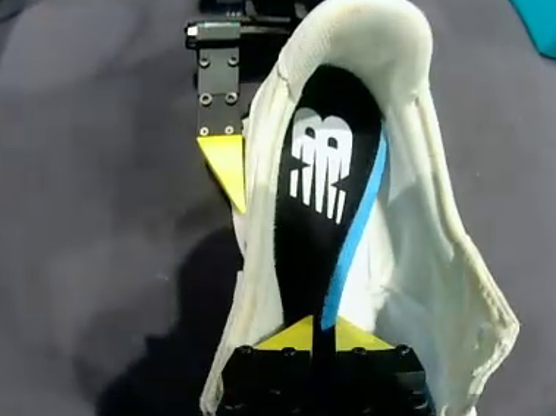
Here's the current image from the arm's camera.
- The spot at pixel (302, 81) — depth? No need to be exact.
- The camera is 4 in from the spot at pixel (302, 81).
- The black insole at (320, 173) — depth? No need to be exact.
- The camera is 6 in from the black insole at (320, 173).
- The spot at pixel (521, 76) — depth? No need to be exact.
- The camera is 9 in from the spot at pixel (521, 76).
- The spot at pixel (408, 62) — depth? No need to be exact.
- The camera is 3 in from the spot at pixel (408, 62).
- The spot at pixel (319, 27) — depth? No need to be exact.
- The camera is 3 in from the spot at pixel (319, 27).
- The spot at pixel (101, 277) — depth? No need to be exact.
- The camera is 7 in from the spot at pixel (101, 277).
